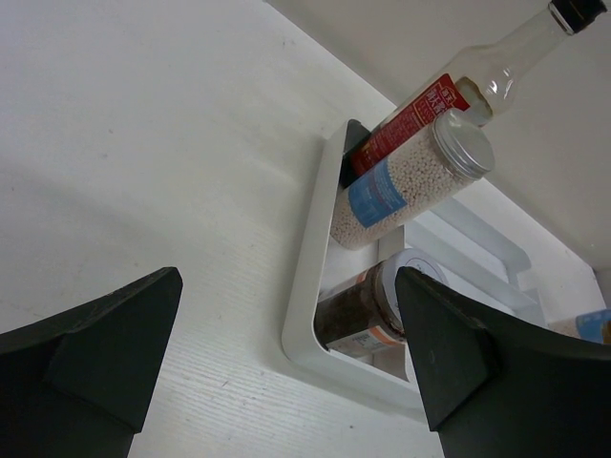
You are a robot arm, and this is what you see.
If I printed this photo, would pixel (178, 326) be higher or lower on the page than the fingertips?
lower

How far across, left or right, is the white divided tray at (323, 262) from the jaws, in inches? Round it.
1 right

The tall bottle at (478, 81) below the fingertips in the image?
no

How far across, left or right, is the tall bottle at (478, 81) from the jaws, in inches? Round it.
6 right

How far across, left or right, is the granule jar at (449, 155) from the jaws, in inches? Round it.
4 right

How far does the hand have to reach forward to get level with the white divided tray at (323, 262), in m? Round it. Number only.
0.08

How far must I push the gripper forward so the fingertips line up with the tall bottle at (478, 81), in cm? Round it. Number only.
20

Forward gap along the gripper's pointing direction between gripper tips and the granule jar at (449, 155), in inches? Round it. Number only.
5

